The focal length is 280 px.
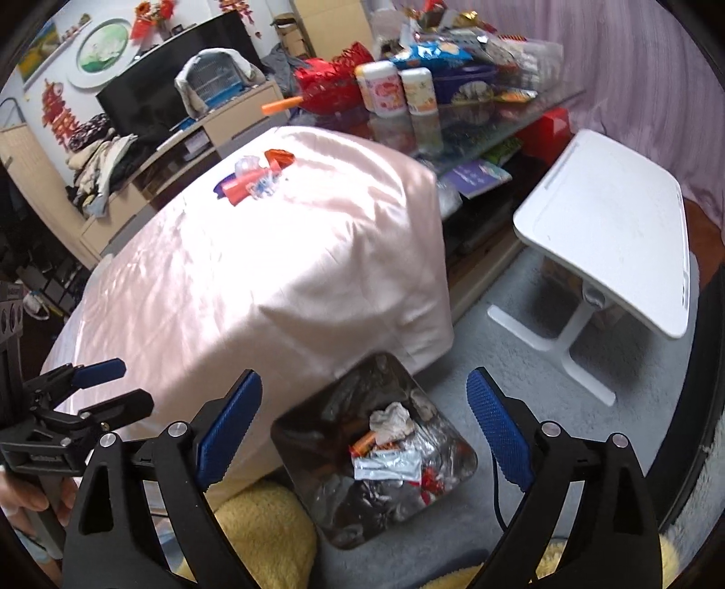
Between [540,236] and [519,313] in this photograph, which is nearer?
[540,236]

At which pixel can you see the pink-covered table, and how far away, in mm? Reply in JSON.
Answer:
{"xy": [254, 290], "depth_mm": 247}

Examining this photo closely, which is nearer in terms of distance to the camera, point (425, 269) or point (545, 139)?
point (425, 269)

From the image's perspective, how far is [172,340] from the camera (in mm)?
245

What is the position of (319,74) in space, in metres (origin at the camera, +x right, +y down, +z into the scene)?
(-0.093, -0.496, 0.467)

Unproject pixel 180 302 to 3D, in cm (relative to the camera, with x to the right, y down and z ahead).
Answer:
(-21.2, 0.6, 27.7)

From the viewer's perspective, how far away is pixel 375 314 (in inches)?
12.40

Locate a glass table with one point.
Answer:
(494,123)

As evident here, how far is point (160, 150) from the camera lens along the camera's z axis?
110.6 cm

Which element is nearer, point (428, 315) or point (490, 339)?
point (428, 315)

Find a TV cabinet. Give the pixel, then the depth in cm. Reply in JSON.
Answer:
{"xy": [227, 123], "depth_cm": 122.8}

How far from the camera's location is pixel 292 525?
1.150 feet

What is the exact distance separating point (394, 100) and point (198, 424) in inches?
20.55

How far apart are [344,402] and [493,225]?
0.478m

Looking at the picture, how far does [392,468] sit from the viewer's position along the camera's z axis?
1.349 ft

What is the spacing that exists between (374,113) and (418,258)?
373mm

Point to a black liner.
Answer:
(313, 435)

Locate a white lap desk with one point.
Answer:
(612, 218)

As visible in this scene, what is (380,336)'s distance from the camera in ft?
1.124

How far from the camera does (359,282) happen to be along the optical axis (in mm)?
281

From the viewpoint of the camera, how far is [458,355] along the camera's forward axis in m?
0.552

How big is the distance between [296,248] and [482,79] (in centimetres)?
47.7
